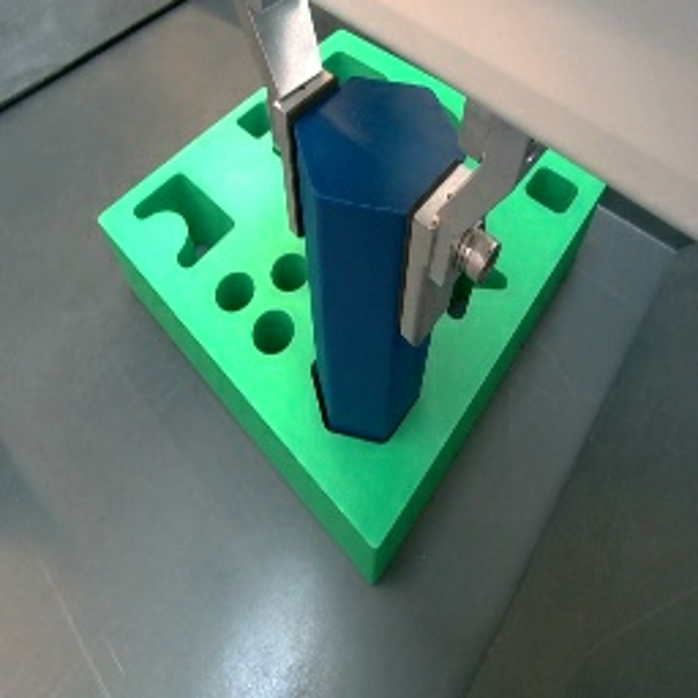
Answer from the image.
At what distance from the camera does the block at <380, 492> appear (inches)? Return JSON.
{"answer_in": 7.0}

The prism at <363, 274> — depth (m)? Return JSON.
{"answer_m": 0.126}

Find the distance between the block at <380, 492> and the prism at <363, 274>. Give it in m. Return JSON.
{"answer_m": 0.082}

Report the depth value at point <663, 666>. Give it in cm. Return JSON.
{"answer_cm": 14.3}

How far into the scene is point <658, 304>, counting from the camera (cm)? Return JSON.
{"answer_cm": 27.1}

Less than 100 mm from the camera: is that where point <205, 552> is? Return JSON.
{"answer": false}

